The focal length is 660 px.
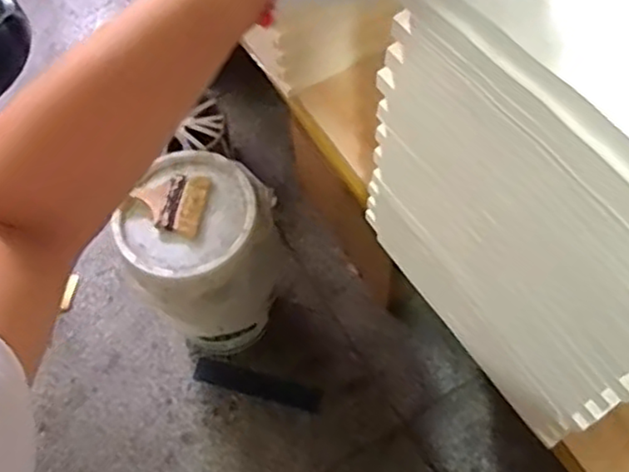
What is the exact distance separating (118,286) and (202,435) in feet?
1.319

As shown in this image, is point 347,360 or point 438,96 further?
point 347,360

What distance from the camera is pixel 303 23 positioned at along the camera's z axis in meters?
0.693

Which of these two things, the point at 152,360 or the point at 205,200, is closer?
the point at 205,200

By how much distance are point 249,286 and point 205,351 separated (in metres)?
0.370

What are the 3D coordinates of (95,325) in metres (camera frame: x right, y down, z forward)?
(-0.497, 0.201, 1.531)

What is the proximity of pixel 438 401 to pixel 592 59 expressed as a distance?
3.863 feet

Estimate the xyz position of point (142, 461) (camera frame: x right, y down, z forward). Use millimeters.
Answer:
(-359, 471, 1419)

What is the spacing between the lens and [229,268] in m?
1.105

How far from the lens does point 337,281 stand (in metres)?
1.564

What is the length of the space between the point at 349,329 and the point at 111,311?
546 millimetres

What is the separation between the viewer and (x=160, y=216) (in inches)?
44.52

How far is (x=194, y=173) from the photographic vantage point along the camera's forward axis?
1165 millimetres

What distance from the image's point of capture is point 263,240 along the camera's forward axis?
1.131m

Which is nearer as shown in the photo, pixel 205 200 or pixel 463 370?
pixel 205 200

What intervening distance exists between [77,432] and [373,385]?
632mm

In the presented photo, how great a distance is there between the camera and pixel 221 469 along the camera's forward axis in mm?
1412

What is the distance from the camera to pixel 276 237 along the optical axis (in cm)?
116.2

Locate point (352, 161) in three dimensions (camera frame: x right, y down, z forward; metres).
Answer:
(0.046, -0.090, 0.804)

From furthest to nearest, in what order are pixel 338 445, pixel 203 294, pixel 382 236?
1. pixel 338 445
2. pixel 203 294
3. pixel 382 236

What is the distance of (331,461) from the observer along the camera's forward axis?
1.395 meters

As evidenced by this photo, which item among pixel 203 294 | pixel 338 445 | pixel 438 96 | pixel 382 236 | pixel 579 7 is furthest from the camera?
pixel 338 445

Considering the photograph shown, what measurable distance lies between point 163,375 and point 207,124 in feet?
1.904
